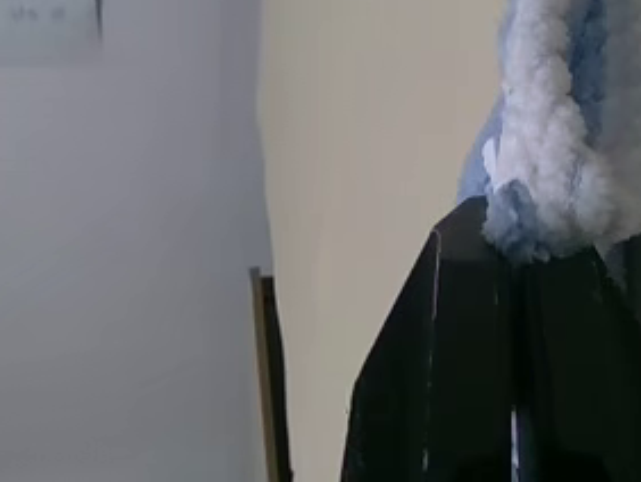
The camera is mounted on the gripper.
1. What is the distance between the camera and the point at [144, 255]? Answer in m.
1.67 m
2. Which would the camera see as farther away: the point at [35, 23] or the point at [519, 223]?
The point at [35, 23]
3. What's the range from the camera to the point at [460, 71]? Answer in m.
0.28 m
